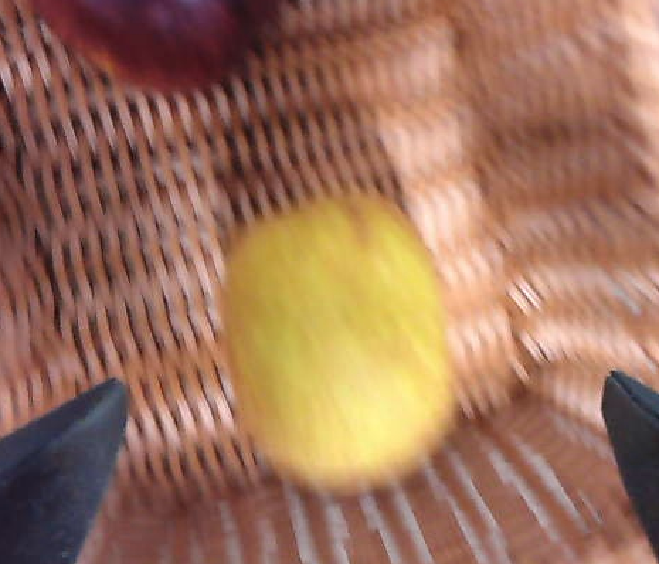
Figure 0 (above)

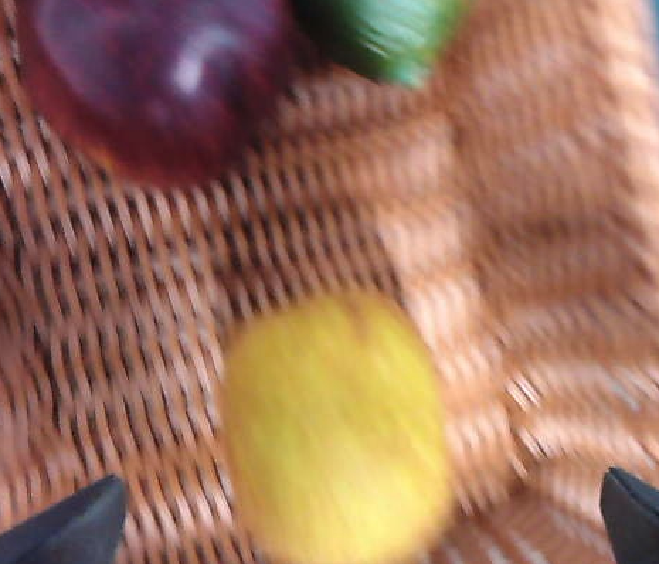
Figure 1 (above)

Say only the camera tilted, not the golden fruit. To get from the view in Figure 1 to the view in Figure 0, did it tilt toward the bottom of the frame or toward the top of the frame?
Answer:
toward the bottom of the frame
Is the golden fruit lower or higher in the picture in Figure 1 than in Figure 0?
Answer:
lower
